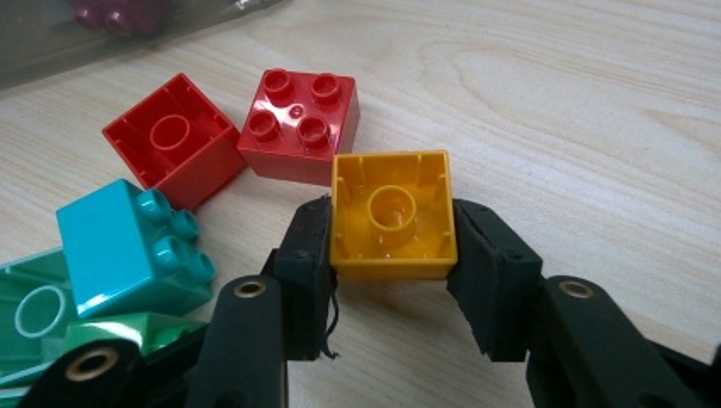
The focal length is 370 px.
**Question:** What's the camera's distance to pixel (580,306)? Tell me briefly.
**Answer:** Depth: 6.0 centimeters.

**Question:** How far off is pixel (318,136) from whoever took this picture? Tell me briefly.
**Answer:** I'd estimate 10.5 centimeters.

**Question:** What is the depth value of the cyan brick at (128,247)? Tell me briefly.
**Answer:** Looks like 9.1 centimeters.

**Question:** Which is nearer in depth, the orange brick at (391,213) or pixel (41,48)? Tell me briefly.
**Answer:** The closer one is the orange brick at (391,213).

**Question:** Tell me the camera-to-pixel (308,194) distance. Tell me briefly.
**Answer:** Pixel (308,194) sits about 12.7 centimeters away.

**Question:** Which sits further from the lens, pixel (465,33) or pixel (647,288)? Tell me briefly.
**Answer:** Farther: pixel (465,33)

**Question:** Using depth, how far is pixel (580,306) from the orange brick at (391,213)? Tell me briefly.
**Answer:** My estimate is 4.6 centimeters.

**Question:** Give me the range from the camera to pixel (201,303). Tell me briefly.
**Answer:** About 11.2 centimeters from the camera.

